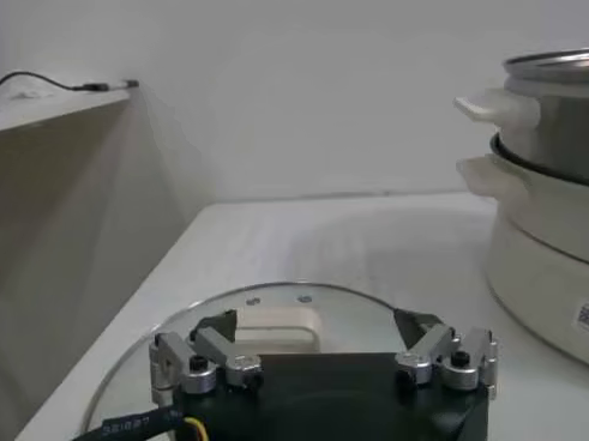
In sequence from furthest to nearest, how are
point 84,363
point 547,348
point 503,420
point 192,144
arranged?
point 192,144 > point 84,363 > point 547,348 > point 503,420

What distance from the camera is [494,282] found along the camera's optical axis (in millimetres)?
383

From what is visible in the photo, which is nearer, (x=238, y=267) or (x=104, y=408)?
(x=104, y=408)

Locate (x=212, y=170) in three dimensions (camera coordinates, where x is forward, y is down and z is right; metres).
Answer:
(0.705, -0.088, -0.146)

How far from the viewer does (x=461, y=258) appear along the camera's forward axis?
47.1cm

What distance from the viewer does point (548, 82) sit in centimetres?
26.4

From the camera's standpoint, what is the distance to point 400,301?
0.41m

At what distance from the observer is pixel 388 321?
0.37m

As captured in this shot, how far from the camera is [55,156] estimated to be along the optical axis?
72.8 centimetres

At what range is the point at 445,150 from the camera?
64.5 cm

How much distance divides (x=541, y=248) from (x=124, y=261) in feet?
2.42

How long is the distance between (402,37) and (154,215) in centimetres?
53.0

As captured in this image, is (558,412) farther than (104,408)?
No

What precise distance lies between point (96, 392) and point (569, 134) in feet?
1.33

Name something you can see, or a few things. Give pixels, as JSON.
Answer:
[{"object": "glass lid", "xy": [138, 346]}]

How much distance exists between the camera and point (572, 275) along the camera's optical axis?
0.28 metres

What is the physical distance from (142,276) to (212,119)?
364 millimetres

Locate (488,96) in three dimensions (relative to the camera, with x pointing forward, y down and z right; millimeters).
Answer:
(324, -103, 161)
